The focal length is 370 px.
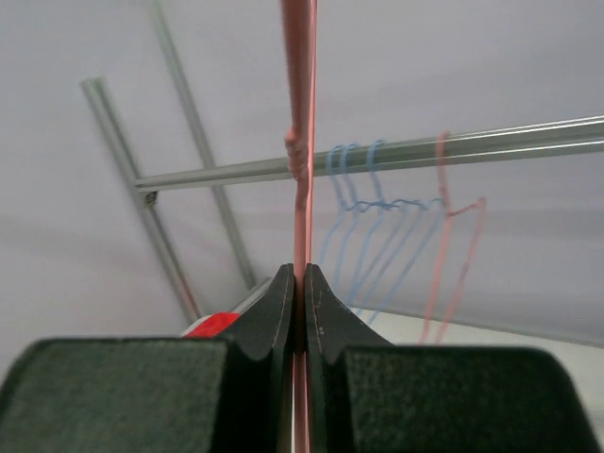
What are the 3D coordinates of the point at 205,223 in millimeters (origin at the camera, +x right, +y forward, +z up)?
(-301, 1133, 25)

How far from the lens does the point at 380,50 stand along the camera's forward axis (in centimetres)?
70.7

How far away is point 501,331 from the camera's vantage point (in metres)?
0.814

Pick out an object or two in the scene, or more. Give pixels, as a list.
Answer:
- pink hanger wire (297, 141)

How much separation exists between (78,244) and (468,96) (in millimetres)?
869

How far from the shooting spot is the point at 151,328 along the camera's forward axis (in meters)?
0.976

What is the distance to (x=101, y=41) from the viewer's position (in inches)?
33.08

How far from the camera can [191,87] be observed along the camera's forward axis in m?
1.022

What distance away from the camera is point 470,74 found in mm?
642

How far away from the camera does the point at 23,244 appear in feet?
2.436

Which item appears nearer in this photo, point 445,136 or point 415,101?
point 445,136

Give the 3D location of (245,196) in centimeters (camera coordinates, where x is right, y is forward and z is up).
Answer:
(-17.5, 112.5, 10.6)

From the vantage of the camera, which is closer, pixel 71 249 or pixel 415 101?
pixel 415 101

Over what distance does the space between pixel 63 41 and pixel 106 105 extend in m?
0.154

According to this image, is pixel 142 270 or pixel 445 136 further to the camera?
pixel 142 270

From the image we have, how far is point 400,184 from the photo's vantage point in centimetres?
81.1

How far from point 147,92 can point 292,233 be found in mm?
537

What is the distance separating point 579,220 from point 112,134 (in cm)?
95.5
